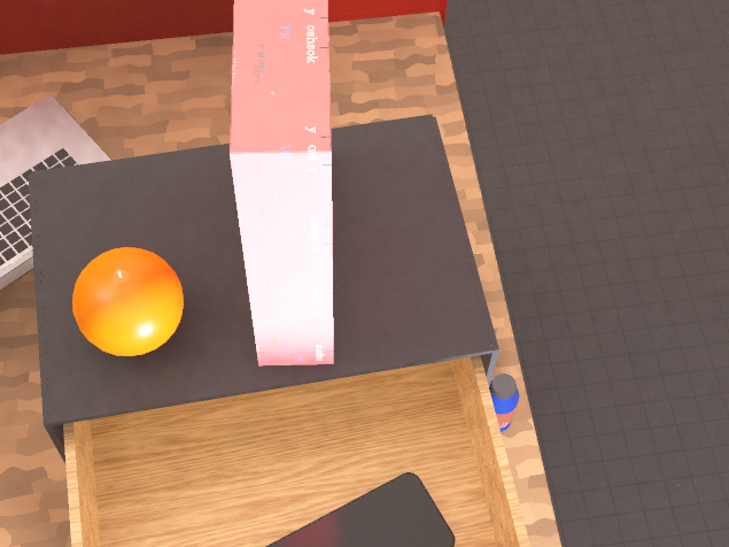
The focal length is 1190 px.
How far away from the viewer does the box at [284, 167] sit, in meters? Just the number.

0.694

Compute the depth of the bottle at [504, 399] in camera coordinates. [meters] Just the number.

1.487

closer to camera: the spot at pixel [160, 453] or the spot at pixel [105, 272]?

spot at pixel [105, 272]

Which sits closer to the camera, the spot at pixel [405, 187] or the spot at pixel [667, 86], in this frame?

spot at pixel [405, 187]

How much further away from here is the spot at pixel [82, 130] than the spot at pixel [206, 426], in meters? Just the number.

0.747

